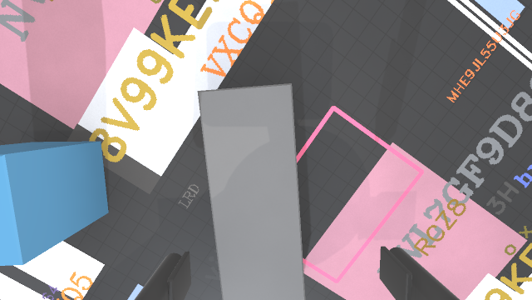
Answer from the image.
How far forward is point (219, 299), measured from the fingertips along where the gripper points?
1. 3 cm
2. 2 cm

1.

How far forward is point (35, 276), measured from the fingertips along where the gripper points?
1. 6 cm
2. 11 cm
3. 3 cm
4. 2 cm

3.

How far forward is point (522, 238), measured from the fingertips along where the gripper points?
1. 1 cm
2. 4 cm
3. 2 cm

2.

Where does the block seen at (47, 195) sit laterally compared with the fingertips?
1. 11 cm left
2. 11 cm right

1.

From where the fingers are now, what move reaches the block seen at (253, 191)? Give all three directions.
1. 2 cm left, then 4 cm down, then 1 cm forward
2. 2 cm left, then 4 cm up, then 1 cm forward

2.

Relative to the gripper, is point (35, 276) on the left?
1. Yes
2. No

1.

